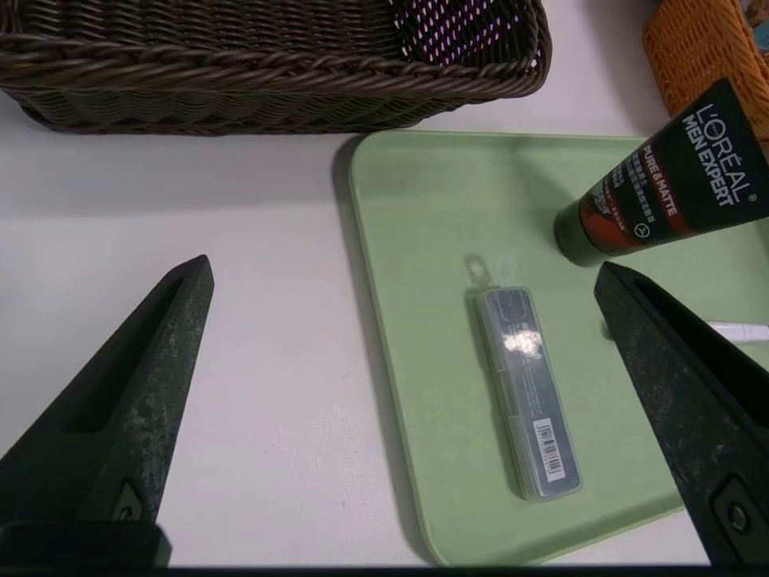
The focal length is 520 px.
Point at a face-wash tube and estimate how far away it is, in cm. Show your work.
Pixel: (693, 185)
Edges: (554, 233), (757, 143)
Size in the image = √((757 − 554)² + (233 − 143)²) = 222 px
Physical size ≈ 12.6 cm
Depth = focal length × physical size / size in the image = 520 × 12.6 / 222 = 29.5 cm
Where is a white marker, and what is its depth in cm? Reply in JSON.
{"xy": [750, 331], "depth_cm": 38.7}
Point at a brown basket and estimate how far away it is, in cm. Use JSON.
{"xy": [191, 66], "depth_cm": 20.2}
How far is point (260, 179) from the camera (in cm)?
30.6
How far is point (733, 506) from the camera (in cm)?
7.8
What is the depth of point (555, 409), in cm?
30.7
